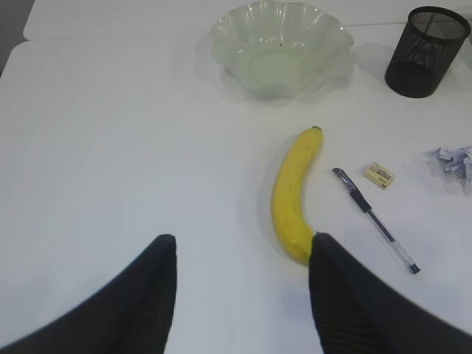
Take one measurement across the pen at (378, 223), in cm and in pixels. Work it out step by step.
Physical size ≈ 14.8 cm
Opposite edges: (335, 167), (416, 272)
Size in the image = √((416 - 335)² + (272 - 167)²) = 133 px
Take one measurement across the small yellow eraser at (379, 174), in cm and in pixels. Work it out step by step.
Physical size ≈ 2.4 cm
Opposite edges: (374, 183), (384, 167)
Size in the image = √((384 - 374)² + (183 - 167)²) = 19 px
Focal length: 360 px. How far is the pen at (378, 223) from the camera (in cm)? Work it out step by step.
Depth = focal length × physical size / size in the image = 360 × 14.8 / 133 = 40.1 cm
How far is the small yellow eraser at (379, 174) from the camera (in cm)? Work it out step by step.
Depth = focal length × physical size / size in the image = 360 × 2.4 / 19 = 45.5 cm
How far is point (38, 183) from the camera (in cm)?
45.3
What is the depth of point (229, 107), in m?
0.535
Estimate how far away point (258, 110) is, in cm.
53.2
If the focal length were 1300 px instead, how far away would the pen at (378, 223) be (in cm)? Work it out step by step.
Depth = focal length × physical size / size in the image = 1300 × 14.8 / 133 = 144.7 cm
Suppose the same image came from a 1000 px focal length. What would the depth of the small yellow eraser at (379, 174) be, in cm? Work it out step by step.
Depth = focal length × physical size / size in the image = 1000 × 2.4 / 19 = 126.3 cm
